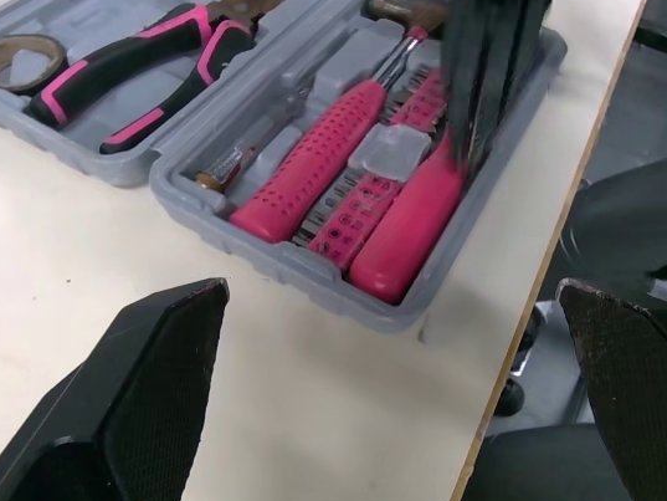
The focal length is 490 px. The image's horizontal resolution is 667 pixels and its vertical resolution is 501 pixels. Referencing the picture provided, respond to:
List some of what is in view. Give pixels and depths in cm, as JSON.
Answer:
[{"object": "pink handles", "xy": [313, 165], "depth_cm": 20.6}]

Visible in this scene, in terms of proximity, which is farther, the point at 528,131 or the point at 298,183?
the point at 528,131

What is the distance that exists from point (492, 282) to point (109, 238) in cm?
15.4

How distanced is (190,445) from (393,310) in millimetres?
101

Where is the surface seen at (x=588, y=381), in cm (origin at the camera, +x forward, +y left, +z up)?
(8.9, -4.7, -2.4)

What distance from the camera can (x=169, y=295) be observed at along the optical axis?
8.5cm

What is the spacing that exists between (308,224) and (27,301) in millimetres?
106

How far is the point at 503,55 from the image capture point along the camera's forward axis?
16.6 cm

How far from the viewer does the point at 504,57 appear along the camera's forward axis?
16.6cm

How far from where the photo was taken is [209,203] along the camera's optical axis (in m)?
0.192

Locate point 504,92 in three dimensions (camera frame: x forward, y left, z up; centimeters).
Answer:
(17.7, -6.2, 5.8)

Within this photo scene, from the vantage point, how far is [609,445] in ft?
0.265

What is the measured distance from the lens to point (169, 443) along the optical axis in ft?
0.235

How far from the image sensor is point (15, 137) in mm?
220

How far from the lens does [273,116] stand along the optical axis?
0.751ft

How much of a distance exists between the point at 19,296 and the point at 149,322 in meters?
0.139

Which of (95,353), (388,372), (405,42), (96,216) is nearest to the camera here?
(95,353)

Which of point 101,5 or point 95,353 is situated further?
point 101,5
